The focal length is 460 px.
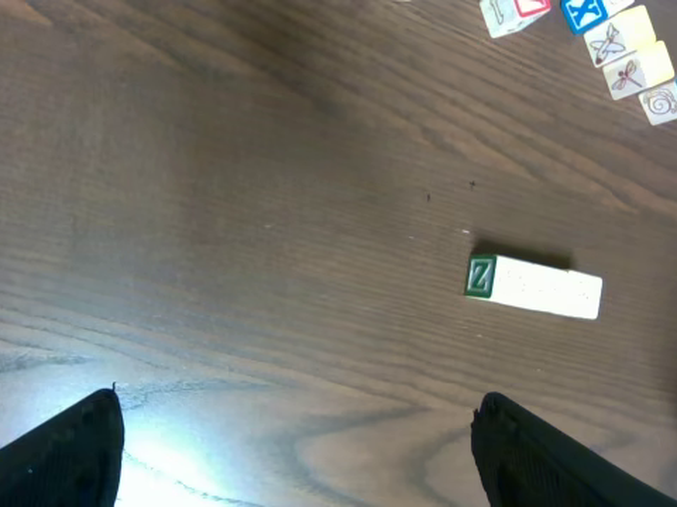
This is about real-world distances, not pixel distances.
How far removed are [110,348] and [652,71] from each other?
16.84 inches

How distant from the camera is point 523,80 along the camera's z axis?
0.361 m

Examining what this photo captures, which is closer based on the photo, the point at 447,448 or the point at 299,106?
the point at 299,106

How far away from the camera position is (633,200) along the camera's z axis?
1.295 ft

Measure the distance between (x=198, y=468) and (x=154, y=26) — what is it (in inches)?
10.64

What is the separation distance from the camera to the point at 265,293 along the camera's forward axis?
0.287m

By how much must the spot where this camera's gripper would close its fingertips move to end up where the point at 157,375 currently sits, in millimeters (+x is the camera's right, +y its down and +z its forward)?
(-98, 38, 168)

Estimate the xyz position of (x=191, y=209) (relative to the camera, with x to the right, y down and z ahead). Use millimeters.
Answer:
(-90, -27, 273)

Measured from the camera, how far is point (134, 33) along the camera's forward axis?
0.869ft

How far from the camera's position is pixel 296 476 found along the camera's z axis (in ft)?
0.952

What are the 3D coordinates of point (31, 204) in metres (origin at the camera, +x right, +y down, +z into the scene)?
(-0.173, -0.027, 0.243)

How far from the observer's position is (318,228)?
0.300 meters

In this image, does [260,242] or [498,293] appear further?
[498,293]

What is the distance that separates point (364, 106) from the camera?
1.032 feet

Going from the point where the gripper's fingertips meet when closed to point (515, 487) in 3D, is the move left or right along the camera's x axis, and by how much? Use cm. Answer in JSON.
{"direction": "right", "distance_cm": 4.0}

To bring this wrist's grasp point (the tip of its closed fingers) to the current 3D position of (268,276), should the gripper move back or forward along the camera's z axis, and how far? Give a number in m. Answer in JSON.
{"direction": "forward", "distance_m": 0.193}

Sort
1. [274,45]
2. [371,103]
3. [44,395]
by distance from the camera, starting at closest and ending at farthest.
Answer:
1. [44,395]
2. [274,45]
3. [371,103]

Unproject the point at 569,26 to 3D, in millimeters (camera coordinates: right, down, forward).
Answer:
(182, -181, 377)

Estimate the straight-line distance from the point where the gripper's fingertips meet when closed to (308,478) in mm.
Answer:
227

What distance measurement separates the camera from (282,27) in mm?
296

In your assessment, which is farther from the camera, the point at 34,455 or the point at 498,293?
the point at 498,293

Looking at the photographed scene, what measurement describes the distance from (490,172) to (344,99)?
12.2 cm

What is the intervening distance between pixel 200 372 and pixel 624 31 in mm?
386

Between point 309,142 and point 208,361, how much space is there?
0.153m

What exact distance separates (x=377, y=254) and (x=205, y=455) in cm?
16.8

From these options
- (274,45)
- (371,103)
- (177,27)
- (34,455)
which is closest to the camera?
(34,455)

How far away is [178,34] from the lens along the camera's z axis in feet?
0.898
